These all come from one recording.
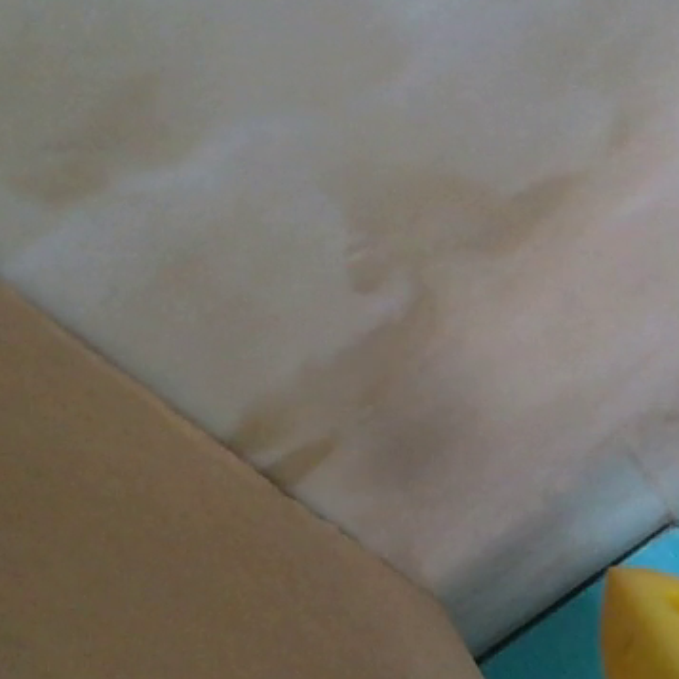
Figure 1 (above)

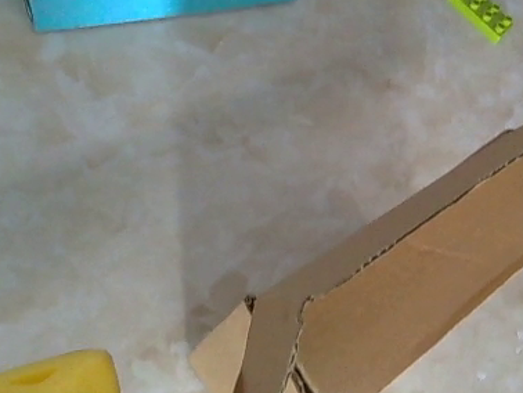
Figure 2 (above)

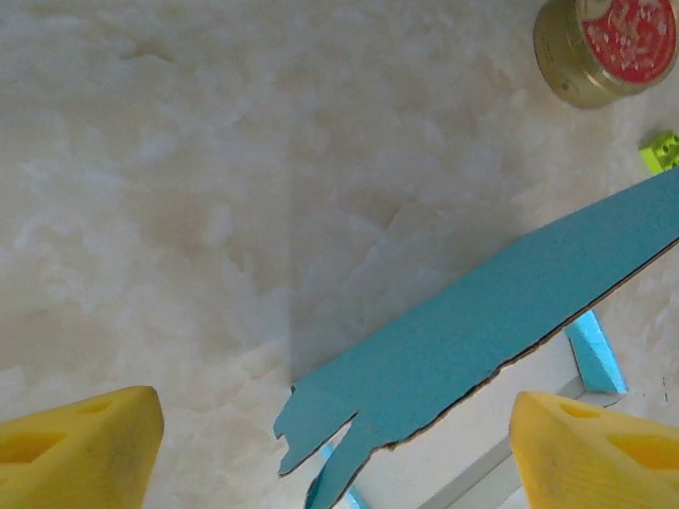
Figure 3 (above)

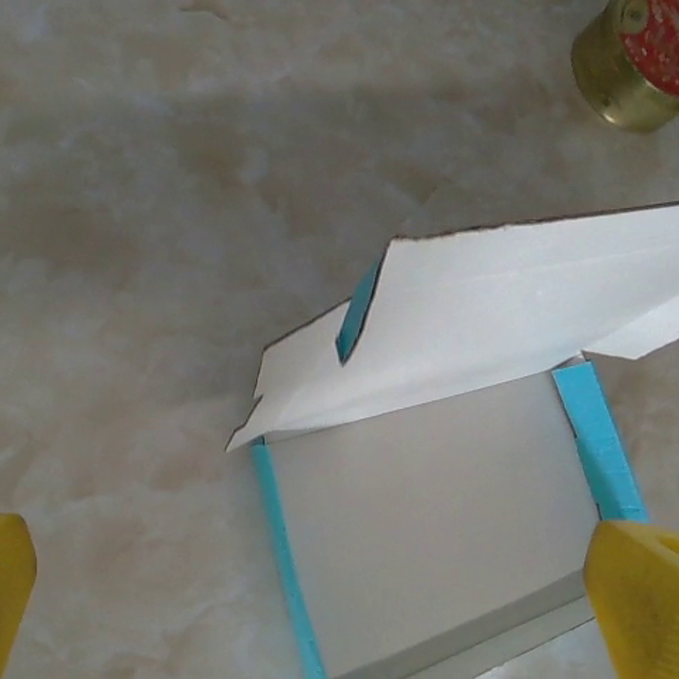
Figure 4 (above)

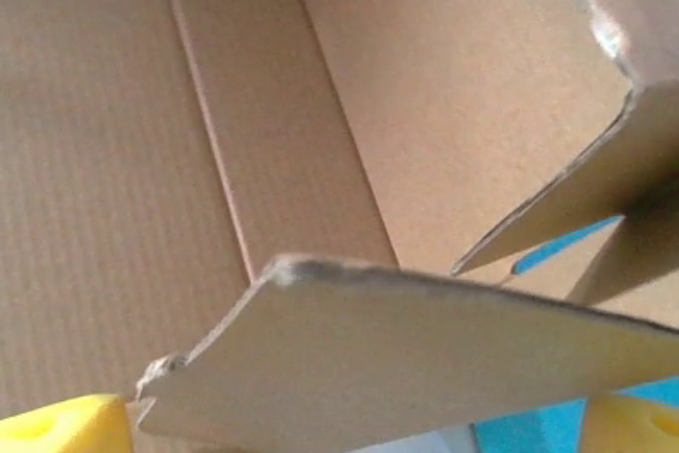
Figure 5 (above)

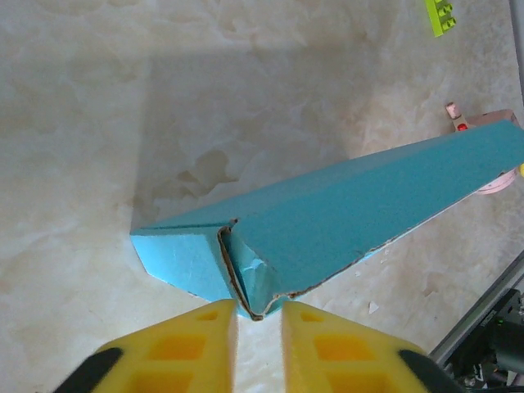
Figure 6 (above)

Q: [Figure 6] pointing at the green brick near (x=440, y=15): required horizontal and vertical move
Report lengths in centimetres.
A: 21.3 centimetres right, 10.2 centimetres up
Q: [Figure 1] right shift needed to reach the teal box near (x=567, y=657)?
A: yes
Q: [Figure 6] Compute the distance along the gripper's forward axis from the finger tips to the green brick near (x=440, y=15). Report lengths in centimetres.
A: about 36.4 centimetres
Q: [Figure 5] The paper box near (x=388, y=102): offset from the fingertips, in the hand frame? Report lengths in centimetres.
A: 1.1 centimetres right, 0.0 centimetres up, 13.5 centimetres forward
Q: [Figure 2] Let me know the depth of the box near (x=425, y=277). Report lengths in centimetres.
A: about 20.7 centimetres
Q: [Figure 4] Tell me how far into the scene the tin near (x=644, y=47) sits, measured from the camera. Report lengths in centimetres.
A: about 38.5 centimetres
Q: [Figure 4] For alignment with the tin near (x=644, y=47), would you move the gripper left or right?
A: right
